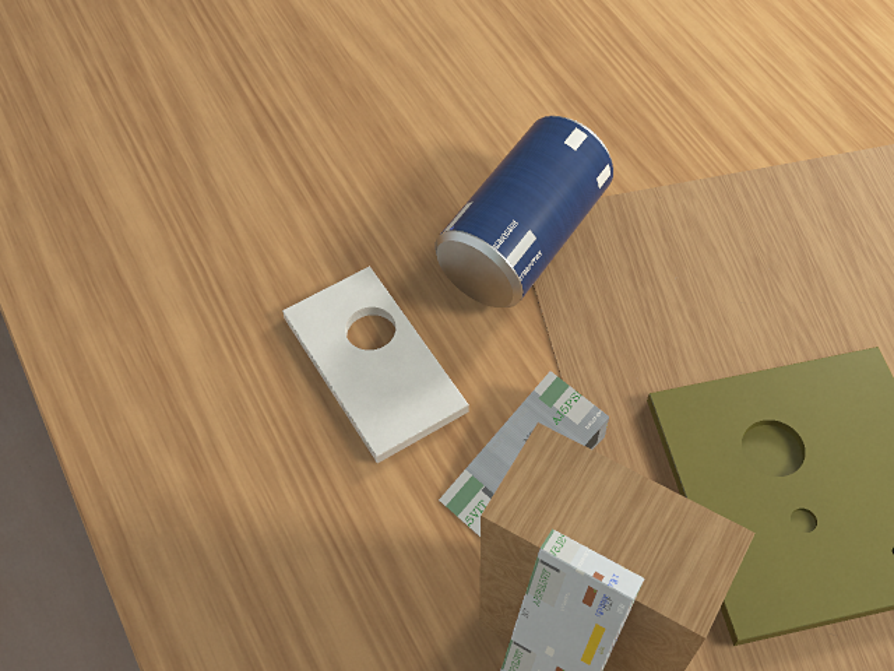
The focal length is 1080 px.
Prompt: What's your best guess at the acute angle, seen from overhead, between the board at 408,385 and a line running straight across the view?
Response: 58 degrees

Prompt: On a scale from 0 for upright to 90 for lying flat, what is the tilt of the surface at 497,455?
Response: 74 degrees

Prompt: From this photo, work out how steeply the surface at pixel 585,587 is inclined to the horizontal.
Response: 73 degrees

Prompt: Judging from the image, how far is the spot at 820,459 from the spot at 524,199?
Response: 23.5 cm

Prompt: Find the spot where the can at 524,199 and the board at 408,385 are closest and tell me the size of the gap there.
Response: 3.7 cm

